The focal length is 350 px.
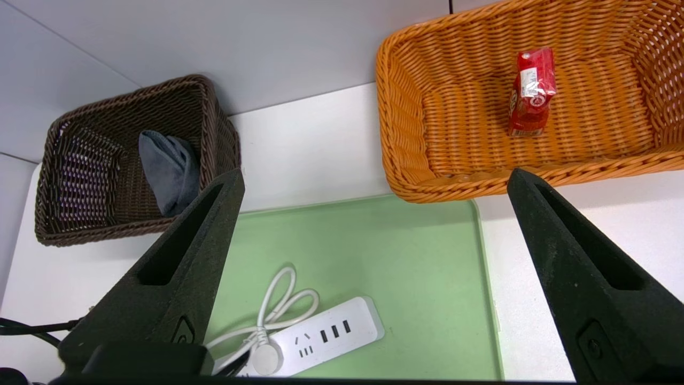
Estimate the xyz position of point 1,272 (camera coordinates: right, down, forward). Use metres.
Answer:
(-0.622, 0.141, 0.625)

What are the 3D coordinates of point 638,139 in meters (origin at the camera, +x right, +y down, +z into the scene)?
(0.297, -0.055, 0.346)

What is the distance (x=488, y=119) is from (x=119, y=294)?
40.9 cm

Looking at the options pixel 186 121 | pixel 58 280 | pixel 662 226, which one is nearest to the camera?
pixel 662 226

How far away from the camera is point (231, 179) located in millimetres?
109

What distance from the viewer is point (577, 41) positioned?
369 millimetres

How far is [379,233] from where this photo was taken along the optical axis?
0.418 meters

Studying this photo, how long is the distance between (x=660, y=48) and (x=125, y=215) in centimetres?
71.8

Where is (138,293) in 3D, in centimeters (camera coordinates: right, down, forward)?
(-4.2, 2.0, 7.0)

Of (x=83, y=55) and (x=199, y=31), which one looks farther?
(x=83, y=55)

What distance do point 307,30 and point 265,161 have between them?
7.70 inches

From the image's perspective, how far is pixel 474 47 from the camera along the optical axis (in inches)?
15.19

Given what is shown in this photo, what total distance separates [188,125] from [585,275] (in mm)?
549

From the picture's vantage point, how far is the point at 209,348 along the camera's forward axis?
17.04 inches

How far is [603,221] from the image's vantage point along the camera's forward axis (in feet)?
1.147

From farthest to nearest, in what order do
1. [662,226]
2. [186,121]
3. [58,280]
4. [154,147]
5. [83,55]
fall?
[58,280], [186,121], [154,147], [83,55], [662,226]

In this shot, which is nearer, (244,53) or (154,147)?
(244,53)

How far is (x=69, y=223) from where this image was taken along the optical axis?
1.666 feet

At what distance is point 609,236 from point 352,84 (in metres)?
0.350

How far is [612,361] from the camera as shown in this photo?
0.064 metres

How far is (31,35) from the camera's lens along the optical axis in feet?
1.214

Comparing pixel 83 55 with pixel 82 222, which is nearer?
pixel 83 55

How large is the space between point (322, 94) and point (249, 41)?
13.6cm
